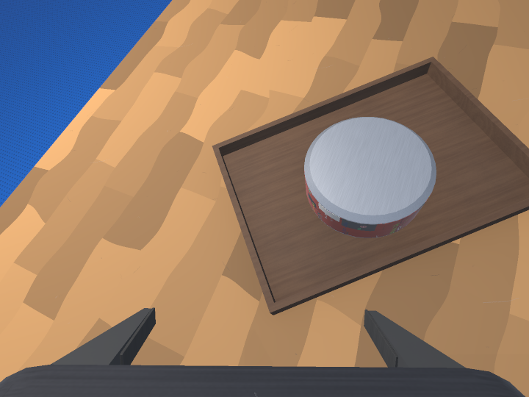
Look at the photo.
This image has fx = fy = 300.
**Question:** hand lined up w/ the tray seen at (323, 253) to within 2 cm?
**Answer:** no

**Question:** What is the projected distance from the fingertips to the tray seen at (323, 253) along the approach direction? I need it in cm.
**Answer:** about 8 cm

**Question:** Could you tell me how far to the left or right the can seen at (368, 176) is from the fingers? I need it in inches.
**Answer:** 3 in right

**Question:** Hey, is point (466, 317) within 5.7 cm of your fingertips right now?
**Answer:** no

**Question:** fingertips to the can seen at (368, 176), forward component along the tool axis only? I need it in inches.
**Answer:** about 3 in

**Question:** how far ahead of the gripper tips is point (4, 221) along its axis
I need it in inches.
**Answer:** about 6 in

